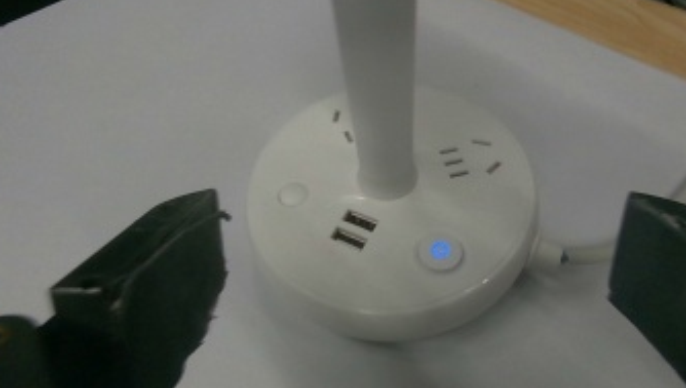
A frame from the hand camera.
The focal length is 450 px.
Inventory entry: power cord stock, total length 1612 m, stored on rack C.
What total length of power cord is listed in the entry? 1612 m
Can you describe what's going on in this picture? A white round base with power sockets, USB ports and buttons sits on a pale surface, with a white post rising from it and a cord coming out of its side. Two dark gripper fingers reach in from the left and right edges, and a strip of wood-coloured surface shows at the top right.
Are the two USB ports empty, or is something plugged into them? Both USB ports are empty.
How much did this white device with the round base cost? The photo can't tell me its price.
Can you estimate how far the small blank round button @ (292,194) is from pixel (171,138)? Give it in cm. 10.6
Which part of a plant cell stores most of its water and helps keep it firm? The central vacuole
